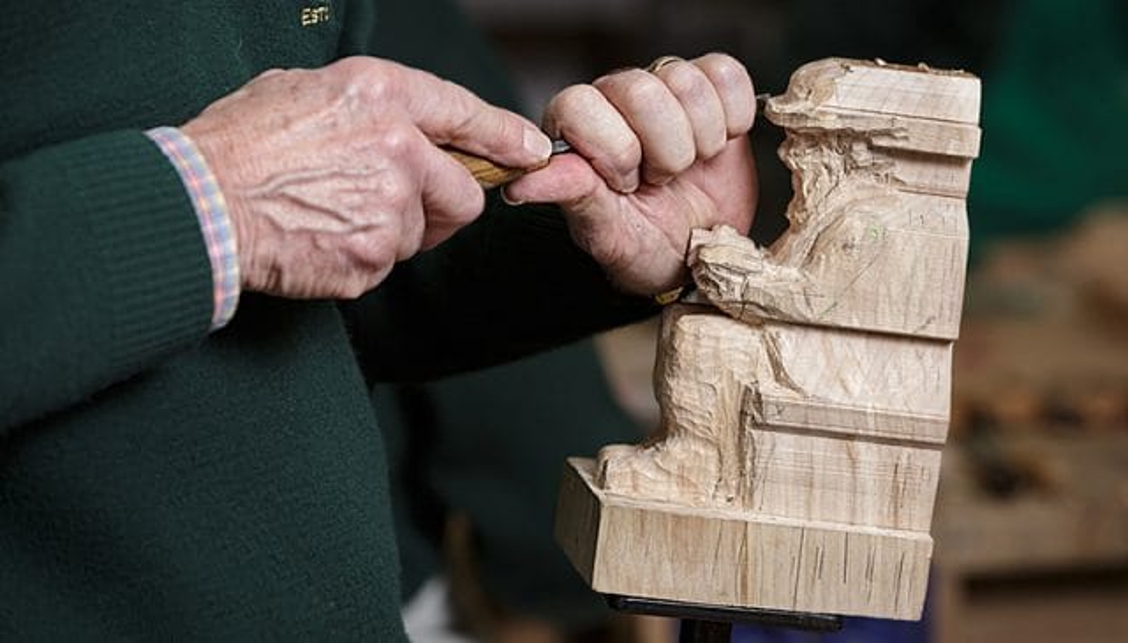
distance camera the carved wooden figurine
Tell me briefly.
Somewhere near 1.114 m.

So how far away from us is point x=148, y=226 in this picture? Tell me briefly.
The camera is 0.958 m from point x=148, y=226.

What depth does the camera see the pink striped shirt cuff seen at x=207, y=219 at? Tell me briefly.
Its depth is about 0.975 m.

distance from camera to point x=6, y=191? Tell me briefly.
That's 0.944 m.

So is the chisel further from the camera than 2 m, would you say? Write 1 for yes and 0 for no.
0

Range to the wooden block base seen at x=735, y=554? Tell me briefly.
The camera is 1.102 m from the wooden block base seen at x=735, y=554.

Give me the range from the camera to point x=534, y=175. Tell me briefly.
1.090 m or so.

